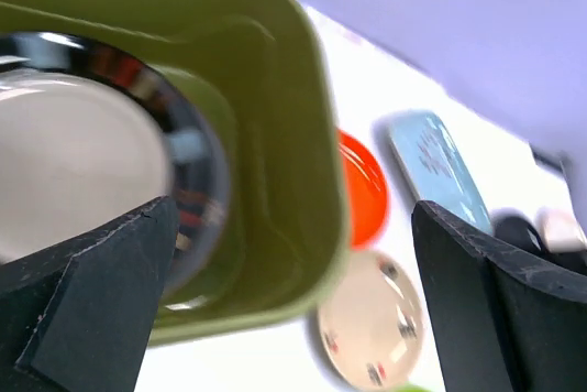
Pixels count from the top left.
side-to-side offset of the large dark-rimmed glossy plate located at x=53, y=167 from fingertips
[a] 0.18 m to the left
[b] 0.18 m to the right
a

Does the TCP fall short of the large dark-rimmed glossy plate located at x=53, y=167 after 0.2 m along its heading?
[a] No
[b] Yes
a

